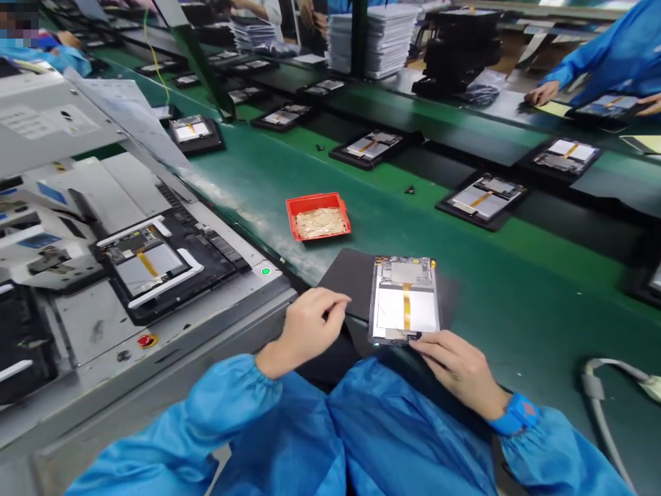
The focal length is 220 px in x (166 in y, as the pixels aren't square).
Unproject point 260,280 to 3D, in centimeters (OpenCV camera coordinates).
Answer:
(-16.2, 10.2, 53.1)

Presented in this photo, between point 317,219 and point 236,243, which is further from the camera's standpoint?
point 236,243

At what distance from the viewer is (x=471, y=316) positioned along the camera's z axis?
1.260 feet

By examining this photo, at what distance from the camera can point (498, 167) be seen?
61.6 cm

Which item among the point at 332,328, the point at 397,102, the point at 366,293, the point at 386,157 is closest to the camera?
the point at 332,328

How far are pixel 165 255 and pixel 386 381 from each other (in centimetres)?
60.3

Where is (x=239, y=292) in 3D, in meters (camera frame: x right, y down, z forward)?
(-0.205, 0.133, 0.517)

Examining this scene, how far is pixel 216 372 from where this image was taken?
0.948 ft

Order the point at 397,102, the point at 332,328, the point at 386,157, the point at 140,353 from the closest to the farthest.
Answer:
the point at 332,328, the point at 140,353, the point at 386,157, the point at 397,102

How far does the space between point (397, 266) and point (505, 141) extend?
38.13 inches

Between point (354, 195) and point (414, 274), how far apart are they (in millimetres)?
313

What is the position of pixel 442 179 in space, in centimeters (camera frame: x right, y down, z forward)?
(31.2, -25.0, 60.0)

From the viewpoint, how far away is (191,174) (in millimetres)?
563

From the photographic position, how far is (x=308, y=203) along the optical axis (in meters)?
0.521

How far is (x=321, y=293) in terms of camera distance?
1.039 feet

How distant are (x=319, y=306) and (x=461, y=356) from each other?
0.673 feet

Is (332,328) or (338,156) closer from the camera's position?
(332,328)

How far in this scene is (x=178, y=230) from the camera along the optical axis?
540 millimetres

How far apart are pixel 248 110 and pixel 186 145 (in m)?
0.335

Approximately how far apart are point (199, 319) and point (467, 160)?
0.894 meters

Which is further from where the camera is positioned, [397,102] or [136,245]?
[397,102]

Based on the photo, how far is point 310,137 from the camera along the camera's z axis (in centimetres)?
76.0

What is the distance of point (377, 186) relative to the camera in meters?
0.598
